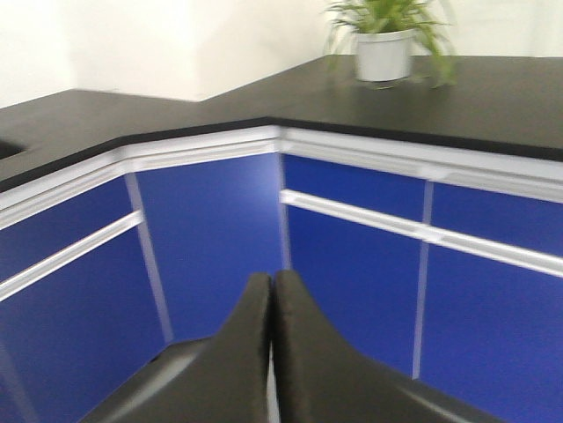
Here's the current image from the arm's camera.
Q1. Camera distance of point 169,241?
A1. Around 120.4 cm.

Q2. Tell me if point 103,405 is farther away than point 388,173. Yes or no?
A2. yes

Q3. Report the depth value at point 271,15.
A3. Approximately 137.9 cm.

